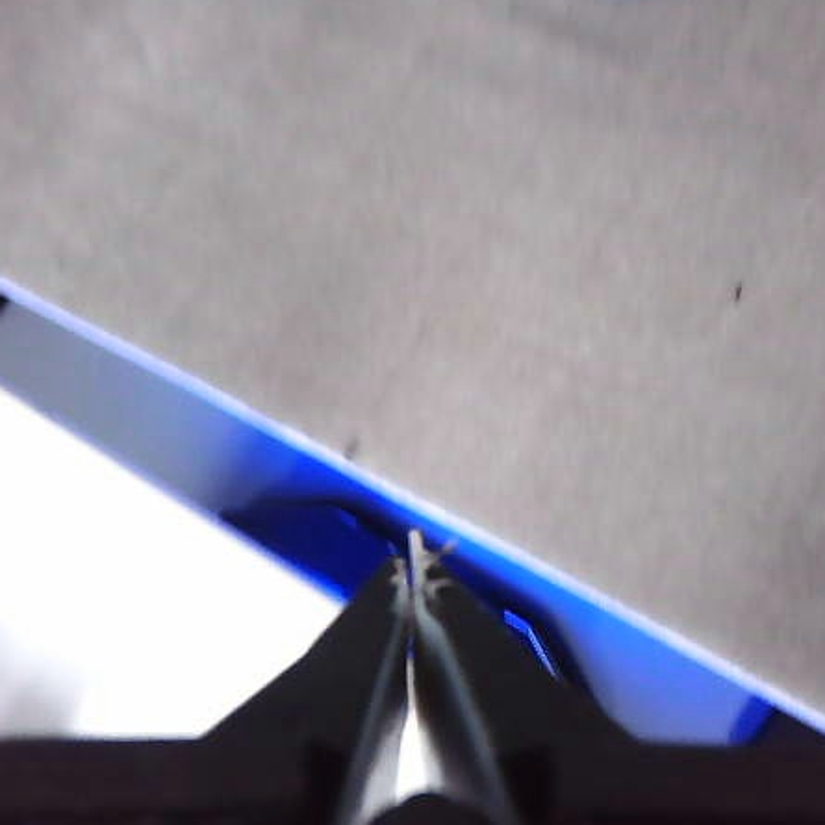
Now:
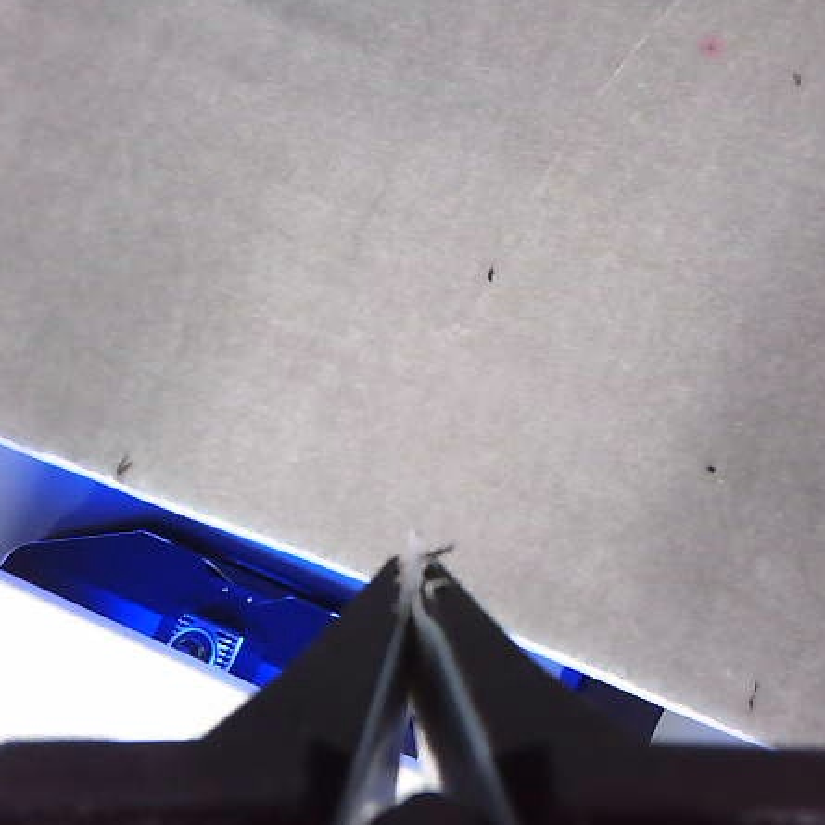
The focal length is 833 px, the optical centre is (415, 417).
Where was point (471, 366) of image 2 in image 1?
[708, 384]
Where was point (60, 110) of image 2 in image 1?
[327, 117]
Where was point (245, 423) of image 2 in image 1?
[470, 420]
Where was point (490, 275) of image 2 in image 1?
[737, 293]
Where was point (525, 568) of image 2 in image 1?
[750, 600]
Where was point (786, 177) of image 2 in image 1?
out of view
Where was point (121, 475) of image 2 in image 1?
[350, 455]
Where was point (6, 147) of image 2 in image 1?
[277, 149]
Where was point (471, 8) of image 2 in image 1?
[739, 23]
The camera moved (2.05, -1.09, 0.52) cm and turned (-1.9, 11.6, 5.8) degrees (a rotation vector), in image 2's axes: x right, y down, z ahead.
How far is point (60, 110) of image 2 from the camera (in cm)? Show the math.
Same point in image 1: (327, 117)
Lens distortion: small
With the camera's turn undone = (327, 117) rotated by (1.9, -11.6, -5.8) degrees = (114, 90)
Disparity in x = 114 − 60 = 54 px
Pixels from centre = 114 − 415 = -301 px
Depth = (focal length × move right − pixels from centre × move ahead) / disparity = (833 × 2.05 − (-301) × 0.52) / 54 = (1707.65 − (-156.52)) / 54 = 1864.17 / 54 = 34.5 cm
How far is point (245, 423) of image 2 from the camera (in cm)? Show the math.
Same point in image 1: (470, 420)
Lens distortion: small
With the camera's turn undone = (470, 420) rotated by (1.9, -11.6, -5.8) degrees = (299, 395)
Disparity in x = 299 − 245 = 54 px
Pixels from centre = 299 − 415 = -116 px
Depth = (focal length × move right − pixels from centre × move ahead) / disparity = (833 × 2.05 − (-116) × 0.52) / 54 = (1707.65 − (-60.32)) / 54 = 1767.97 / 54 = 32.7 cm
